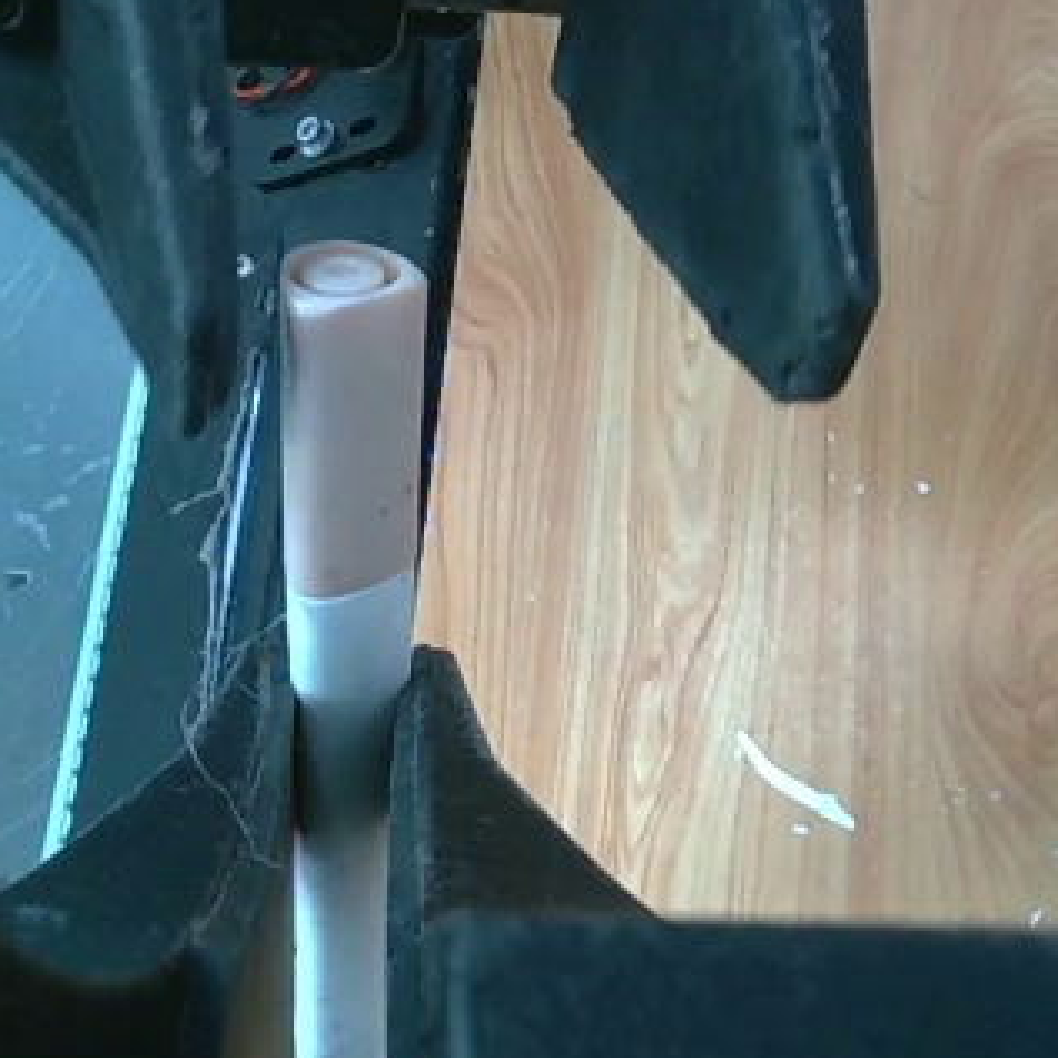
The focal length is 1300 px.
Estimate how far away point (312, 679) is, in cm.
12.5
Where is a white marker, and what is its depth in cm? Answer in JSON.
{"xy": [352, 302], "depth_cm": 9.9}
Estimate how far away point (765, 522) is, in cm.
31.5
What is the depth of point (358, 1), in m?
0.16
